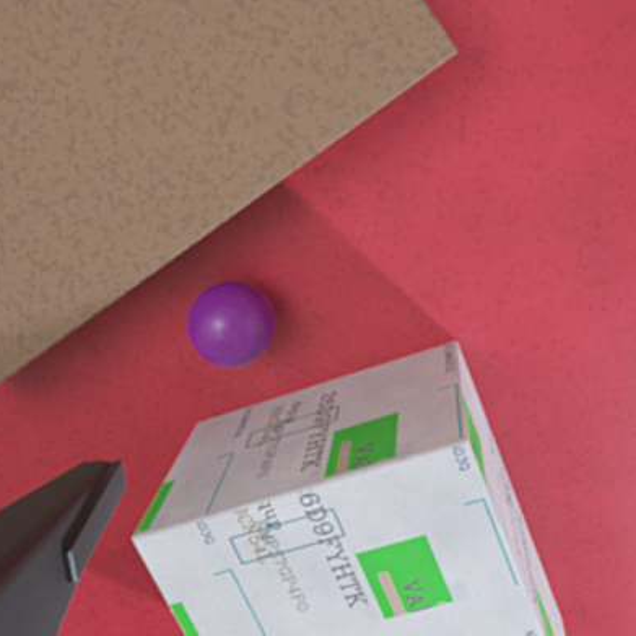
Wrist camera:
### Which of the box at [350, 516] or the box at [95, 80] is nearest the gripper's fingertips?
The box at [350, 516].

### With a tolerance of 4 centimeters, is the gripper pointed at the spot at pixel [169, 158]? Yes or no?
No.

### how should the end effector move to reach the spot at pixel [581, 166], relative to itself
Right 7.7 centimeters / up 0.6 centimeters / forward 18.5 centimeters.

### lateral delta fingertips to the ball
Left 6.0 centimeters.

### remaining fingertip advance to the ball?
15.6 centimeters.

